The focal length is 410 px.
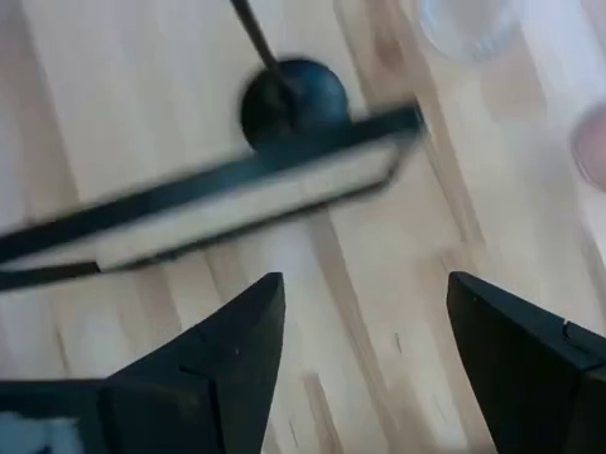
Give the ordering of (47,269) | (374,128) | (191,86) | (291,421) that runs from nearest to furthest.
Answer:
(374,128), (47,269), (191,86), (291,421)

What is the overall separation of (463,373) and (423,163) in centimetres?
15.5

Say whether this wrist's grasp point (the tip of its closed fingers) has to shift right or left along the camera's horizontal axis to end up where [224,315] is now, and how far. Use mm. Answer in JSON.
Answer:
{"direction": "left", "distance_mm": 33}

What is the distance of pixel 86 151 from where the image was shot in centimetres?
28.3

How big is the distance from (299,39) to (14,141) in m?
0.242

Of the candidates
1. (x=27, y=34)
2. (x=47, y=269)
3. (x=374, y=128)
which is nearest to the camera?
(x=374, y=128)

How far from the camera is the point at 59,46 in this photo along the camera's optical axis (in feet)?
0.946

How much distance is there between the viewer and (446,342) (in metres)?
0.291

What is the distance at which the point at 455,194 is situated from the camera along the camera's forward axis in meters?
0.295

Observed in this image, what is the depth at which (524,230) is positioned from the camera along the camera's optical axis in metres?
0.287

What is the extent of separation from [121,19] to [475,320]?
0.296 meters

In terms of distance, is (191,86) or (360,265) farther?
(360,265)

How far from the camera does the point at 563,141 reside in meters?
0.286

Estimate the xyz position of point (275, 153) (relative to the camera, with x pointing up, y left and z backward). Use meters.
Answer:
(0.022, 0.008, -0.126)

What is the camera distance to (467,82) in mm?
297

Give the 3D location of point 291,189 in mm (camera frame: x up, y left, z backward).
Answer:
(23, 7, -263)

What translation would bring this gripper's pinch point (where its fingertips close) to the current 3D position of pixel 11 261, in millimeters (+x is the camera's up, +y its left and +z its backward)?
(8, 111, -29)

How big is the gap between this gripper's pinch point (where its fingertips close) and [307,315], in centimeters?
20.2

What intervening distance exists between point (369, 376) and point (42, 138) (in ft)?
1.021

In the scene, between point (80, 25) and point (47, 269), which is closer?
point (47, 269)

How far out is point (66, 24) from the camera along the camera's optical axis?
288 mm

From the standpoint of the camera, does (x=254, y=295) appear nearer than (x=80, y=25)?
Yes

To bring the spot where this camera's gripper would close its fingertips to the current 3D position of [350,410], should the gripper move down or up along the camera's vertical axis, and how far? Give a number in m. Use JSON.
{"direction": "down", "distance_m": 0.114}

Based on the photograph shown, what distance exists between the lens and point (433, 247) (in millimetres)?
295

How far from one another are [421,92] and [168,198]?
0.764 feet

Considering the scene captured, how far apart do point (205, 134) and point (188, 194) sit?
155 millimetres

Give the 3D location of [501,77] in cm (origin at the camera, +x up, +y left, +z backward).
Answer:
(11.0, -14.6, -29.4)
